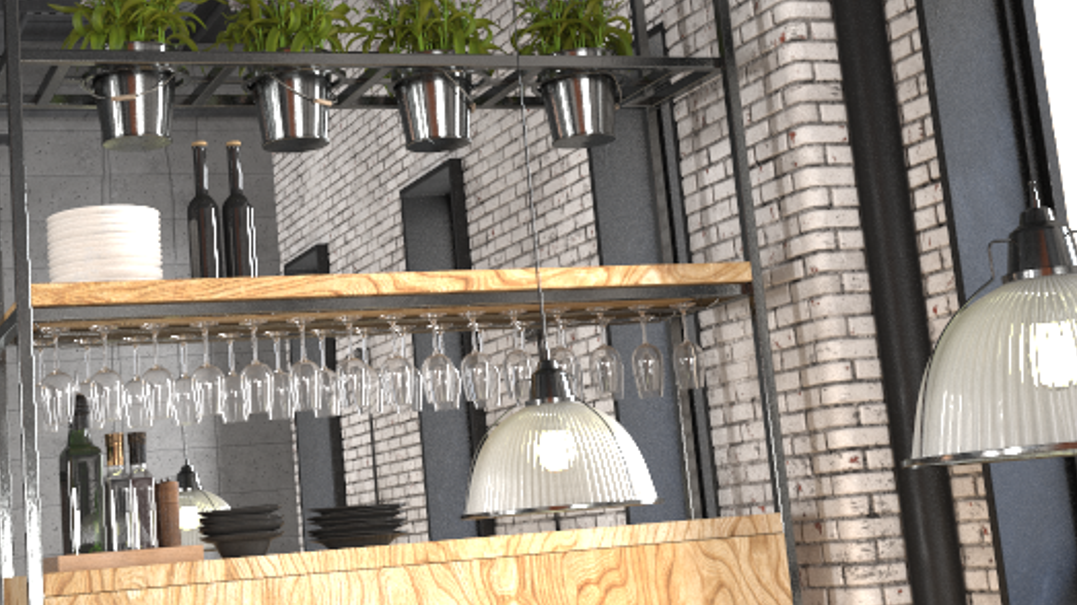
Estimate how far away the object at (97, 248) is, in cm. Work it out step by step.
Edges: (47, 249), (161, 249)
Actual span ≈ 33.7 cm
Apparent span = 161 − 47 = 114 px
Focal length ≈ 1830 px
Depth = focal length × actual span / apparent span = 1830 × 33.7 / 114 = 541.0 cm
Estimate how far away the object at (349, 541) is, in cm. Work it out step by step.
Edges: (313, 542), (400, 539)
Actual span ≈ 26.2 cm
Apparent span = √((400 − 313)² + (542 − 539)²) = 87 px
Depth = focal length × actual span / apparent span = 1830 × 26.2 / 87 = 551.1 cm
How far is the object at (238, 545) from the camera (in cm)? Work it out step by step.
Edges: (205, 540), (281, 535)
Actual span ≈ 22.5 cm
Apparent span = √((281 − 205)² + (540 − 535)²) = 76 px
Depth = focal length × actual span / apparent span = 1830 × 22.5 / 76 = 541.8 cm
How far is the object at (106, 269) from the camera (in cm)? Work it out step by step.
Edges: (49, 270), (163, 270)
Actual span ≈ 33.9 cm
Apparent span = 163 − 49 = 114 px
Depth = focal length × actual span / apparent span = 1830 × 33.9 / 114 = 544.2 cm
